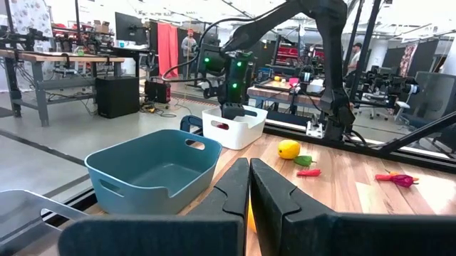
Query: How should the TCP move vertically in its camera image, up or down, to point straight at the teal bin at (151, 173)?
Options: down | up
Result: down
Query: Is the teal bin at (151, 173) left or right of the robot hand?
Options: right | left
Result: left
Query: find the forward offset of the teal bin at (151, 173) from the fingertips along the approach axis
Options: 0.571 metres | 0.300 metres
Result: 0.300 metres
